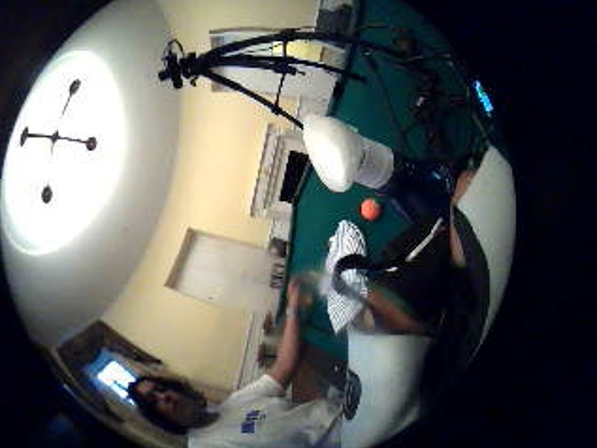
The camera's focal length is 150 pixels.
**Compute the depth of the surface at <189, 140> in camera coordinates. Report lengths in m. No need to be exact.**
2.5

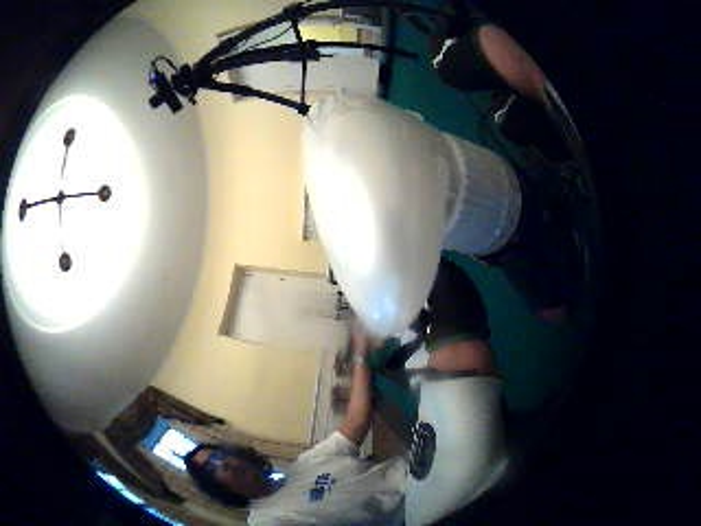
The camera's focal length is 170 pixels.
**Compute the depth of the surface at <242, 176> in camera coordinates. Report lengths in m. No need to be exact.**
3.2

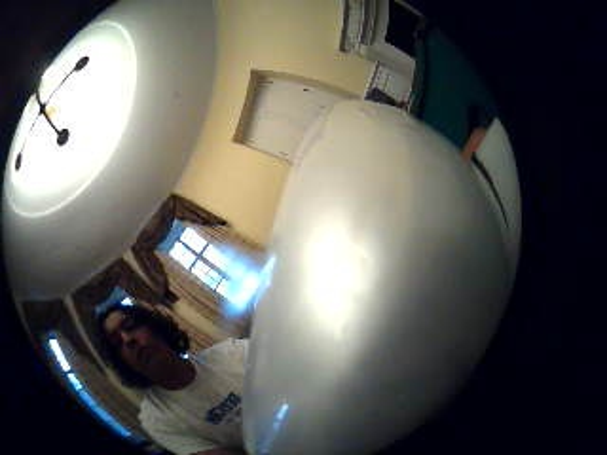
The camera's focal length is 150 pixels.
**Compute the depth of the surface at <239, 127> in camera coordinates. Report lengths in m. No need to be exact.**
2.5

